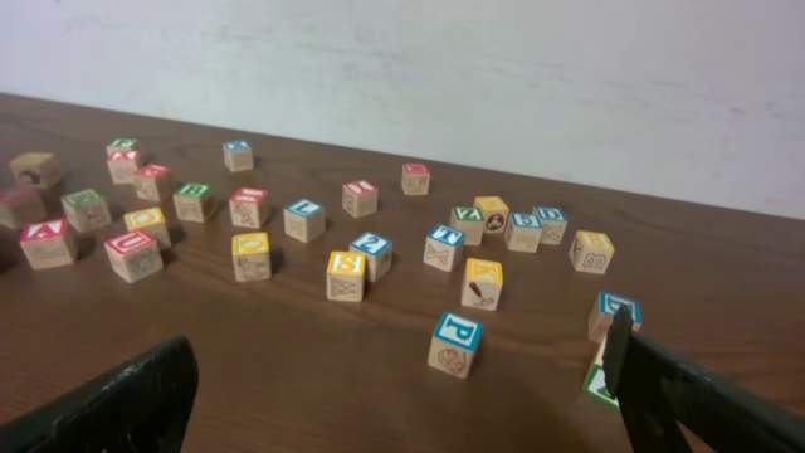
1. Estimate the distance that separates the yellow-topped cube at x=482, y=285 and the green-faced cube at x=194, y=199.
The distance is about 0.298 meters.
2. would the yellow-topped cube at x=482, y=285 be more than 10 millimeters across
yes
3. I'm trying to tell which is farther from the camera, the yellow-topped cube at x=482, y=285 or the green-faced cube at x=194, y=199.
The green-faced cube is further.
